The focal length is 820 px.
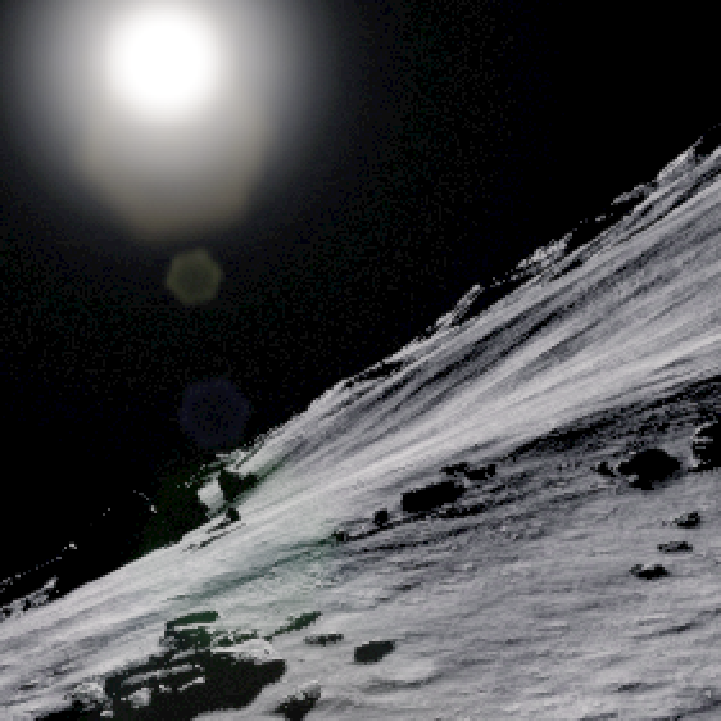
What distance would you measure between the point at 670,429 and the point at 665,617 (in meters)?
13.7

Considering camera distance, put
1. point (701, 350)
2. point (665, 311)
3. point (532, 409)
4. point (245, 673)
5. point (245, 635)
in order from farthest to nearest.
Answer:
point (665, 311), point (532, 409), point (701, 350), point (245, 635), point (245, 673)

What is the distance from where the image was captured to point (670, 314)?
2290 inches

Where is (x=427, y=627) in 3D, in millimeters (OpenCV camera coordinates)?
(1084, 4911, 15764)

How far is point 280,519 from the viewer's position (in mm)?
33992

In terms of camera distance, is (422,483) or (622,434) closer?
(622,434)

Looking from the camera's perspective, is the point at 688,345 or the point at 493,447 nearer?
the point at 493,447

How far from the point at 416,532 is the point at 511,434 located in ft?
35.2

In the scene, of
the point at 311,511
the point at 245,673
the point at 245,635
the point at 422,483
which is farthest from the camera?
the point at 311,511

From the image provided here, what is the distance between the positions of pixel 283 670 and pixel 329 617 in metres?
2.87

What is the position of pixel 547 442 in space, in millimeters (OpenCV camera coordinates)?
(6064, 2797, 29869)

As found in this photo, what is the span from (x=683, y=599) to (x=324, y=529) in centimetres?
1577

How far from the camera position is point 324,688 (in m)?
13.9

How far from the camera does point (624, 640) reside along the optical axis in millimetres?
12917

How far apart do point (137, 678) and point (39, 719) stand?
198 cm

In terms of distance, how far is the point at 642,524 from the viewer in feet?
61.3

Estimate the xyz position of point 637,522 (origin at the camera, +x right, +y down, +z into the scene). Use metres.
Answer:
(5.62, 3.41, 18.94)

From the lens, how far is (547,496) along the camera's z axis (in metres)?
23.4

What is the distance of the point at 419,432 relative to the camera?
250 ft

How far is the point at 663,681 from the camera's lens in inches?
439

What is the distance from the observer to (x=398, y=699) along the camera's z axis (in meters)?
12.8

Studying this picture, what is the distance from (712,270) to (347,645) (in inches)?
2290

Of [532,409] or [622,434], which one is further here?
[532,409]
